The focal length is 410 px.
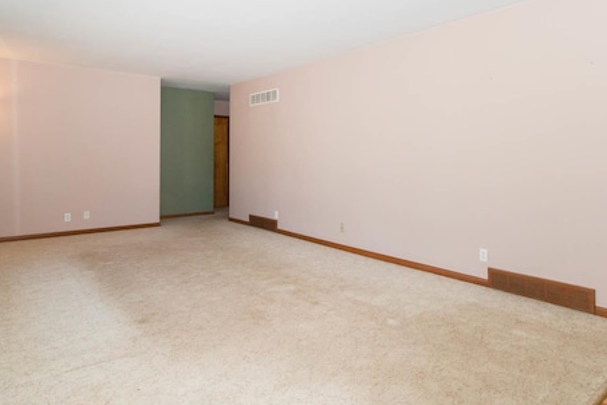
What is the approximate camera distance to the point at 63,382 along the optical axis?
2149mm

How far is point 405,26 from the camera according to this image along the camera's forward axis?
13.1 feet

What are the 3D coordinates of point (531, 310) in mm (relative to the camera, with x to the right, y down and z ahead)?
(1751, 825, 3139)

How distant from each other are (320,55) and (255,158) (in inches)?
89.2

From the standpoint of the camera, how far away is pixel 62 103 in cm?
585

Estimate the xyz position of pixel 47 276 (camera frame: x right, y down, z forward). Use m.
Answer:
(-2.50, 0.72, 4.01)

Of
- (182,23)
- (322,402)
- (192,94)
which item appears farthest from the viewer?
(192,94)

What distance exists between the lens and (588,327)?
2822 mm

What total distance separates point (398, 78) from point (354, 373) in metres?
3.23

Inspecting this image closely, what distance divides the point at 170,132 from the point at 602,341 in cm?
699

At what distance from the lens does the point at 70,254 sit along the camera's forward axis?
492 centimetres

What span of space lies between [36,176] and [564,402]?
642 centimetres

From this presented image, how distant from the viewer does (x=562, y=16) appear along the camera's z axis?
10.2 feet

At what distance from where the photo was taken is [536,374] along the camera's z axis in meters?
2.21

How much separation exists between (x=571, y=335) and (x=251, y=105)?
18.0 ft

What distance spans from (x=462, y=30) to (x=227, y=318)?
10.9ft

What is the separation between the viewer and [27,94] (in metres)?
5.60

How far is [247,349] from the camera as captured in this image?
8.23ft

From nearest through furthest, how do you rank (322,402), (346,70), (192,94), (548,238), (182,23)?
(322,402) < (548,238) < (182,23) < (346,70) < (192,94)

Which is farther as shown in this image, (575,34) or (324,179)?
(324,179)

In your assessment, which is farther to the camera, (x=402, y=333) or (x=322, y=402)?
(x=402, y=333)

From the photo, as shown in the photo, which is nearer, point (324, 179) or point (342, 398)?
point (342, 398)

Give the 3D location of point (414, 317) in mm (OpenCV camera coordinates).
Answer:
(818, 839, 3014)
